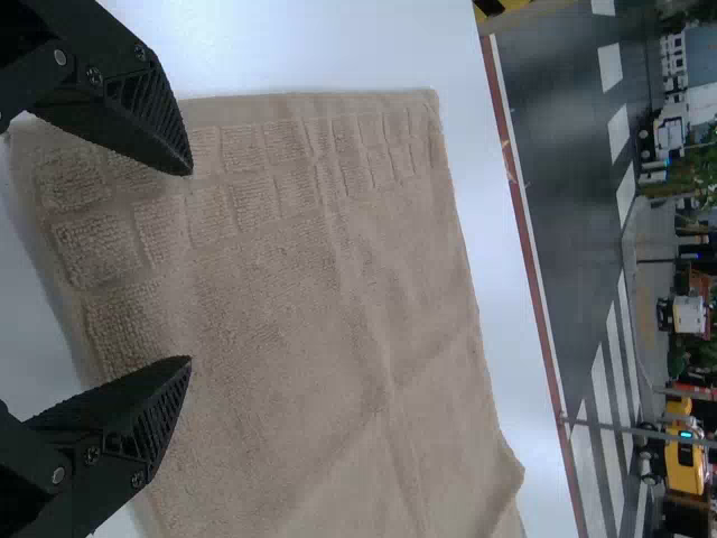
<question>How much greater is the camera distance to pixel 287,340 than to pixel 65,169? Report lengths in inches. Answer in a sentence.</question>
<answer>My estimate is 3.1 in.</answer>
<question>In this picture, how far from the camera is pixel 117,411? Report lengths in inches. Answer in a sentence.</question>
<answer>It's 4.6 in away.</answer>
<question>Next: pixel 45,342 or pixel 687,181, which is closer to the camera? Answer in a sentence.</question>
<answer>That's pixel 45,342.</answer>
<question>Nearer to camera: pixel 467,413, or pixel 399,335? Tell me briefly.</question>
<answer>pixel 399,335</answer>
<question>Give an estimate of the distance between pixel 399,335 and pixel 687,181. Report lengths in inches. Answer in a sentence.</question>
<answer>My estimate is 352.7 in.</answer>
<question>Compute the norm of the vector from pixel 117,411 to pixel 467,413. Report lengths in inches. Tell me briefly.</question>
<answer>13.9 in or so.</answer>
